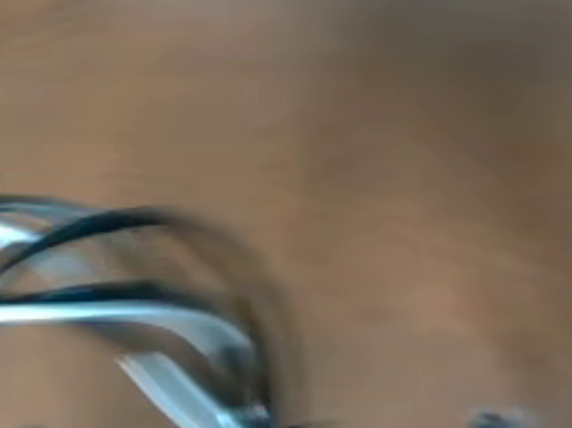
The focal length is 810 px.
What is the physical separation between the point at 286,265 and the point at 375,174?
7.9cm

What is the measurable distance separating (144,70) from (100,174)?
0.093 metres

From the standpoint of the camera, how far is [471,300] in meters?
0.396

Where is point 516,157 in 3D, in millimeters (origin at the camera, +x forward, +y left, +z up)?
(400, -112, 28)

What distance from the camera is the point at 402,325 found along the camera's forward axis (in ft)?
1.375

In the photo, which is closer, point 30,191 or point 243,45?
point 243,45

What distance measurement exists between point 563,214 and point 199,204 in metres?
0.264

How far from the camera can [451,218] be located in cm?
41.7

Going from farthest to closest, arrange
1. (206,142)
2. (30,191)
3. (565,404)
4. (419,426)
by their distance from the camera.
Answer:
(30,191), (206,142), (419,426), (565,404)

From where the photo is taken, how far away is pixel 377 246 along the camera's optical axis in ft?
1.458

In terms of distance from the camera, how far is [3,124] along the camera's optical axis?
0.818 metres

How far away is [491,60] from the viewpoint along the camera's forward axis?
427 millimetres

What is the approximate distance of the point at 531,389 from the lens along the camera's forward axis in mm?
363

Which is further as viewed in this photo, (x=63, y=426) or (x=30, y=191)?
(x=30, y=191)

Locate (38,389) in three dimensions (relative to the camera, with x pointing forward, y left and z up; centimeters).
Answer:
(63.9, 20.1, -14.2)

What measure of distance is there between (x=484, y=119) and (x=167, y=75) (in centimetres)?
29.6

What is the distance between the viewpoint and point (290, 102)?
525 mm

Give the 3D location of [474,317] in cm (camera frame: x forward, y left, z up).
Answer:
(39.2, -9.0, -5.0)

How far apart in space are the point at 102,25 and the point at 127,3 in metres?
0.035

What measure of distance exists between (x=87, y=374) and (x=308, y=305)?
217 mm

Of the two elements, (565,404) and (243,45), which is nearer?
(565,404)

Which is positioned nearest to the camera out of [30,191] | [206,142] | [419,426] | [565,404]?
[565,404]

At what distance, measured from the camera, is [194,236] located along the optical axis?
1.819ft
